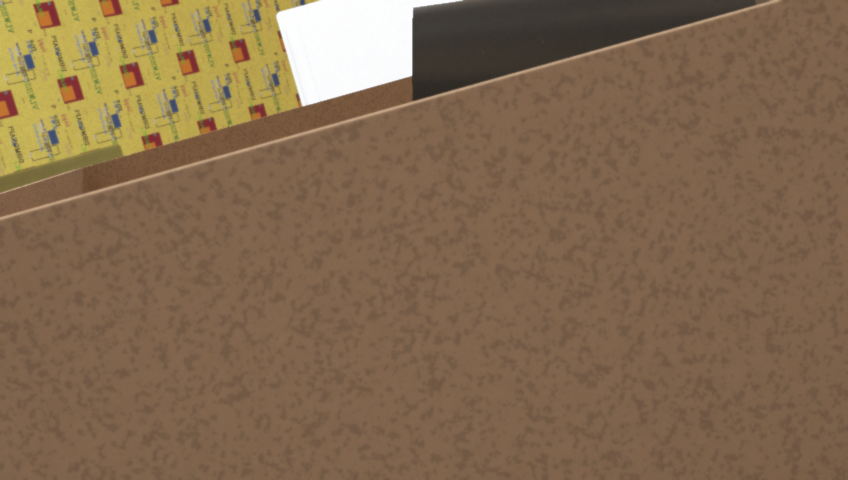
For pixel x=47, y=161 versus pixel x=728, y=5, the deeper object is pixel x=47, y=161.
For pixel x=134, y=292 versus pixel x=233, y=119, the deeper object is pixel x=233, y=119.
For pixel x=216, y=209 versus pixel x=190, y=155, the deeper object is pixel x=190, y=155.
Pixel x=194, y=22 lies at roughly 167.7 inches from the camera.
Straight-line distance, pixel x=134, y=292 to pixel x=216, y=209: 0.5 inches.
